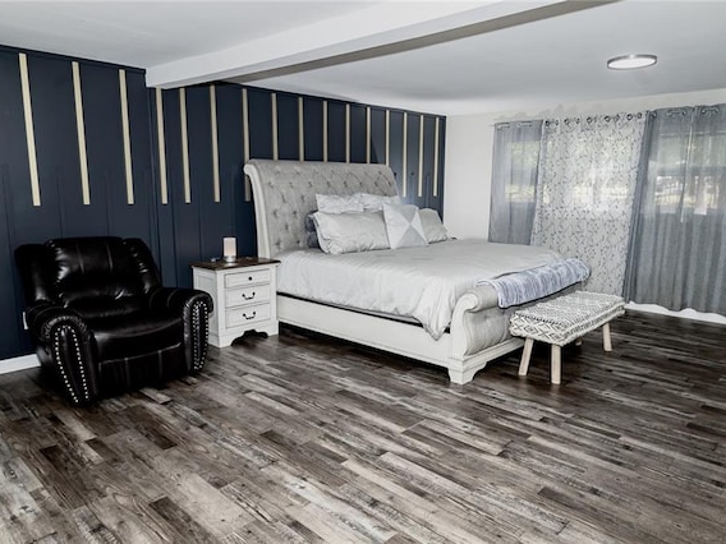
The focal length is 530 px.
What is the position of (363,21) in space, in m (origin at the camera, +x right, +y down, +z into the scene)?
(0.00, -1.32, 2.79)

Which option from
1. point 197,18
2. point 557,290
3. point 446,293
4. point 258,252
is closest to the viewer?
point 197,18

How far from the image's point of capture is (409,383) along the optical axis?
11.9 feet

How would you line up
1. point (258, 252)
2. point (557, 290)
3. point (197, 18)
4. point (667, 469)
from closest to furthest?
point (667, 469) < point (197, 18) < point (557, 290) < point (258, 252)

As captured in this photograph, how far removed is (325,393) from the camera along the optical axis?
3.42 m

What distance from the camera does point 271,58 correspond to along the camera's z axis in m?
3.32

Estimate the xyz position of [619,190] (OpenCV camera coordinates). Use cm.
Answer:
(277, -88, 568)

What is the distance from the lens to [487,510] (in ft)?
7.19

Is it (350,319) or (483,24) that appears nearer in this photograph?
(483,24)

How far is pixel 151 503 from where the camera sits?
223cm

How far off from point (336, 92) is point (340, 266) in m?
2.06

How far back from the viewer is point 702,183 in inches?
202

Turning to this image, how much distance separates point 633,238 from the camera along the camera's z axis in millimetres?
5596

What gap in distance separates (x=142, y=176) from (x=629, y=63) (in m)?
3.83

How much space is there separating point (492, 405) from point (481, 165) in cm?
435

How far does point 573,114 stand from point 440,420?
172 inches

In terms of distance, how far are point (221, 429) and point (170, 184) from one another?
245 cm

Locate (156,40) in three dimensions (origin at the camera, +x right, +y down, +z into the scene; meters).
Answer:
(-1.32, -1.48, 3.42)

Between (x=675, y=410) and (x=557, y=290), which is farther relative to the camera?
(x=557, y=290)

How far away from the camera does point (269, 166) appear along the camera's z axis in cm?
498

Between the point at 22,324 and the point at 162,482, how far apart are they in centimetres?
219

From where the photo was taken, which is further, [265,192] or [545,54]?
[265,192]

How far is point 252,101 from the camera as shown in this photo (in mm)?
5023
